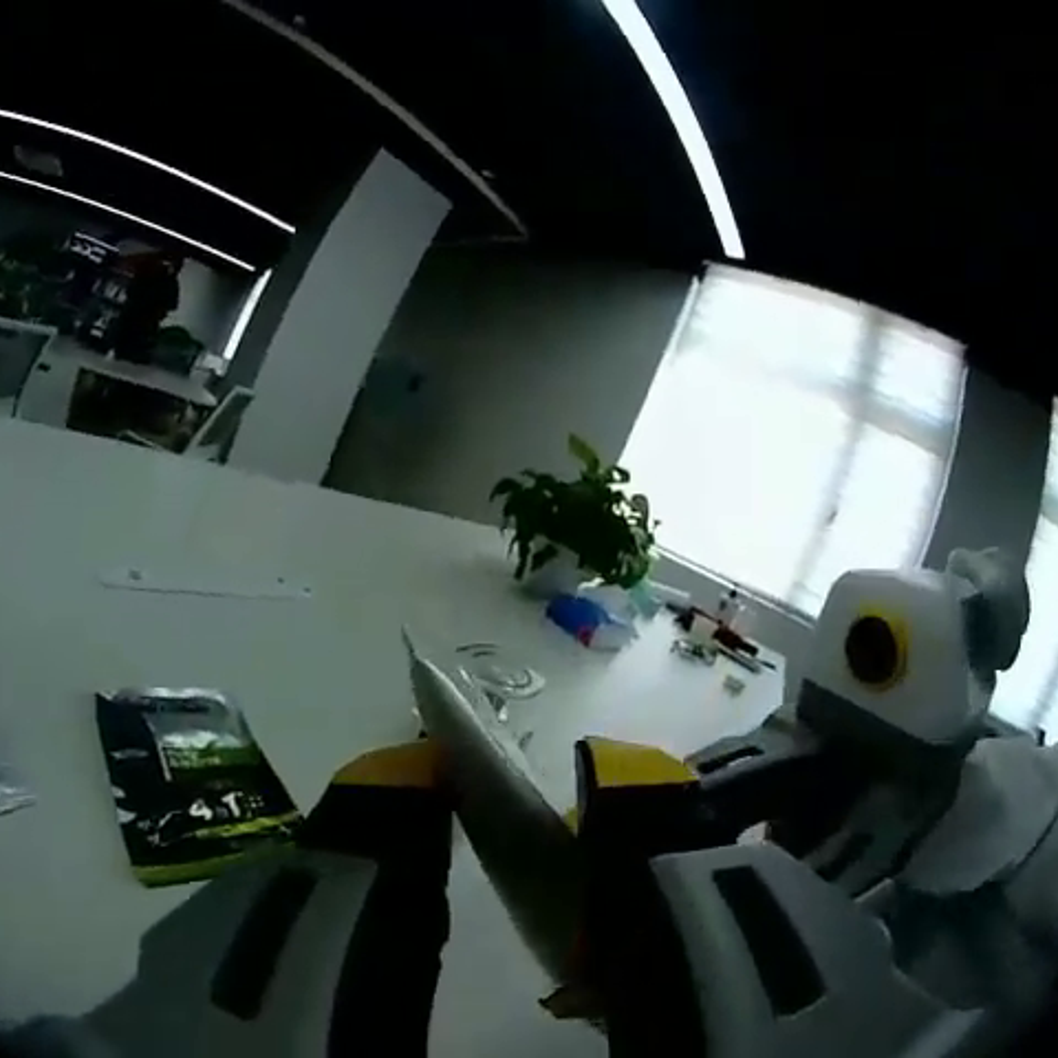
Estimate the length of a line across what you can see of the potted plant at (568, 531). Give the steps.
True size ≈ 30.2 cm
Edge pixels: (516, 565), (627, 494)
Apparent size = √((627 - 516)² + (565 - 494)²) = 132 px
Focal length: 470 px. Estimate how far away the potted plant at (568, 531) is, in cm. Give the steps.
Depth = focal length · true size / apparent size = 470 · 30.2 / 132 = 107.5 cm
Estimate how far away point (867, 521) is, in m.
1.896
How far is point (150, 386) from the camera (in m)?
1.733
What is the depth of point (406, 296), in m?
4.001
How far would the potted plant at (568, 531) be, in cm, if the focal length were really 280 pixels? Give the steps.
Depth = focal length · true size / apparent size = 280 · 30.2 / 132 = 64.1 cm
